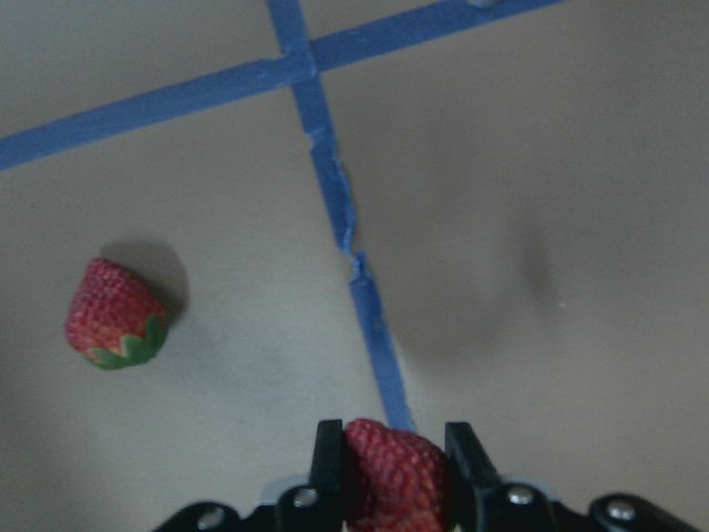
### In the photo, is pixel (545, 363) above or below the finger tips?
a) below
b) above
b) above

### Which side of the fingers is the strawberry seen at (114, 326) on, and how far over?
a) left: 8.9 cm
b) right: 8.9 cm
a) left: 8.9 cm

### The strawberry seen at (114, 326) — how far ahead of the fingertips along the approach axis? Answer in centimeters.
0.7 cm

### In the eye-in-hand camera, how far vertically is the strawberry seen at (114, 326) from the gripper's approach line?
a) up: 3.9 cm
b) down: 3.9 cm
a) up: 3.9 cm

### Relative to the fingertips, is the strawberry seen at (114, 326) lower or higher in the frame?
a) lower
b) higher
b) higher

